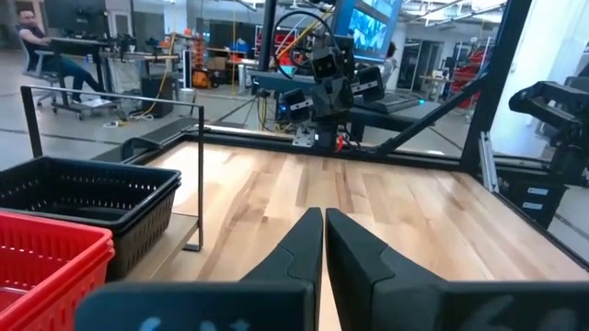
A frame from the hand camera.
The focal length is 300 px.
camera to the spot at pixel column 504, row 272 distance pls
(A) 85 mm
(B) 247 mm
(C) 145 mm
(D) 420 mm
(D)
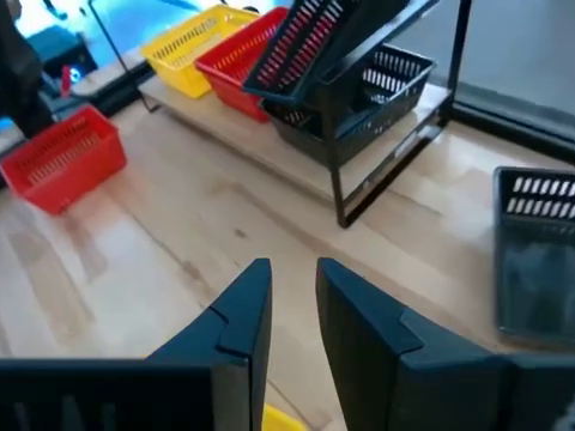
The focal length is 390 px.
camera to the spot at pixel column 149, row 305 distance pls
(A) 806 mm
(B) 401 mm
(B)
